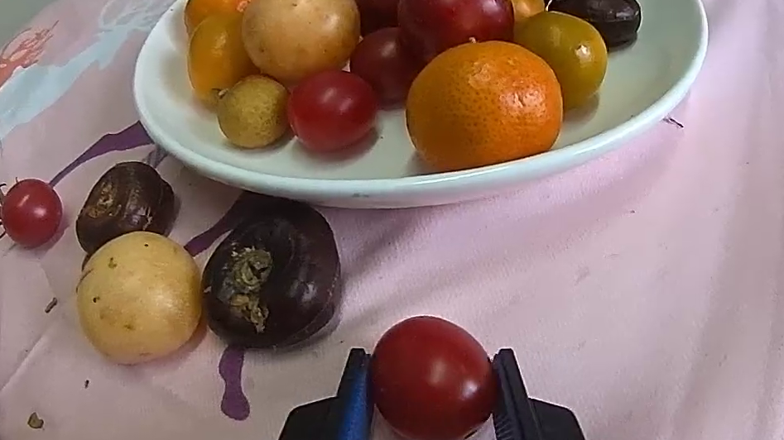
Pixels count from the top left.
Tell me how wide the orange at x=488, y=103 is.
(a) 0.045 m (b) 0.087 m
(a)
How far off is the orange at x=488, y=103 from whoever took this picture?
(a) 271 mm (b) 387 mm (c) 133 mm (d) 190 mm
(c)
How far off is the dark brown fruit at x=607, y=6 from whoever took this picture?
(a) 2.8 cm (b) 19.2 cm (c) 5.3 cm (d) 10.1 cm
(b)
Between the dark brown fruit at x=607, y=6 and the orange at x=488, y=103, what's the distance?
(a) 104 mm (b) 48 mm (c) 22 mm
(a)
